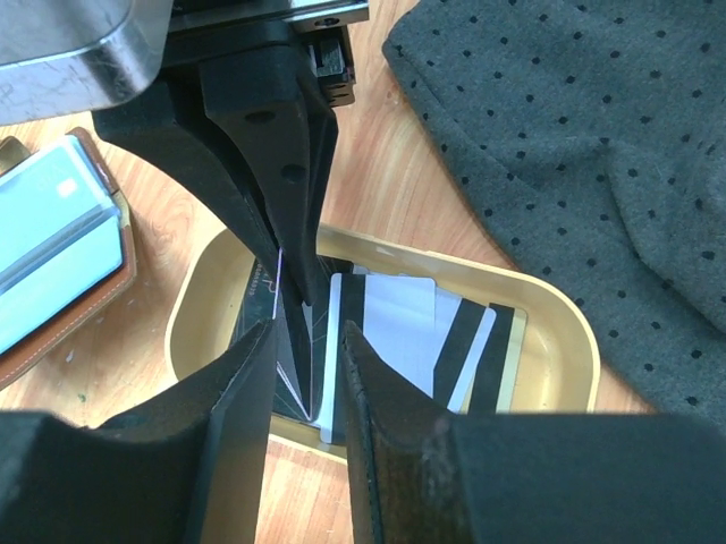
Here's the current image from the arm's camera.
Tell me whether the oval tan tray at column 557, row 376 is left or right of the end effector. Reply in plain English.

From the hand's current position, the oval tan tray at column 557, row 376 is to the right.

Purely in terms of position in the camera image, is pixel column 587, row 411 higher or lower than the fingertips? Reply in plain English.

In the camera image, pixel column 587, row 411 appears lower than the fingertips.

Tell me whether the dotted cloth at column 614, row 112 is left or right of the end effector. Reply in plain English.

From the hand's current position, the dotted cloth at column 614, row 112 is to the right.

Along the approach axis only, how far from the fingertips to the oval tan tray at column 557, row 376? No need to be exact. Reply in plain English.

The forward offset of the oval tan tray at column 557, row 376 from the gripper's fingertips along the gripper's pointing direction is 3 cm.

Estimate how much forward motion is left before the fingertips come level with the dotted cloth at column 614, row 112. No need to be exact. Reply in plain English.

Moving straight along its axis, the tool tip reaches the level of the dotted cloth at column 614, row 112 after 15 cm.

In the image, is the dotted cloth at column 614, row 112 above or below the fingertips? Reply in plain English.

The dotted cloth at column 614, row 112 appears above the fingertips in the image.

